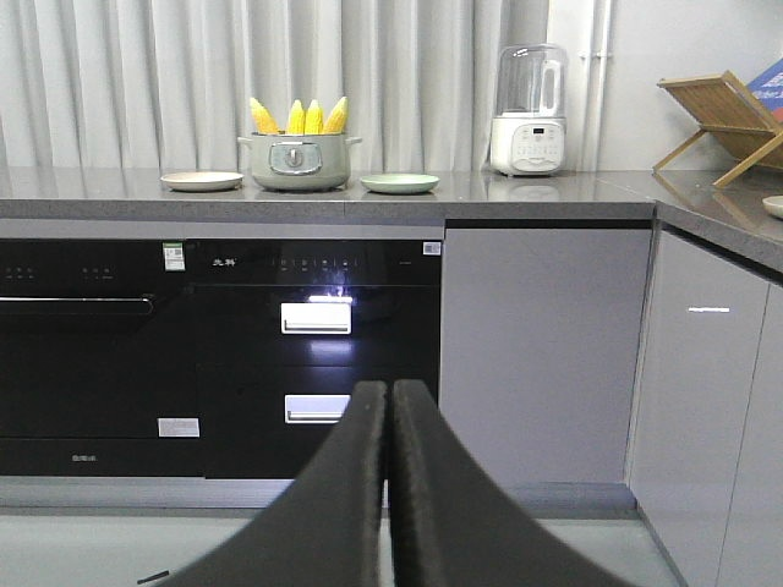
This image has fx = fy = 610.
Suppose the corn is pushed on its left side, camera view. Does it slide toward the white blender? yes
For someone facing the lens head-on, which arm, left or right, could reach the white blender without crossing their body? left
